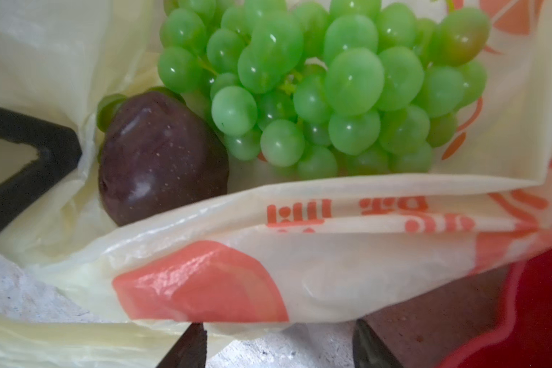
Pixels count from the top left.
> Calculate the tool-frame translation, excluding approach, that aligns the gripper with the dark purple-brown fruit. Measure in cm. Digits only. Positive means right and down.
[-4.5, -5.7]
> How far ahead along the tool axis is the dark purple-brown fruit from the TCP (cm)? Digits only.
2.6
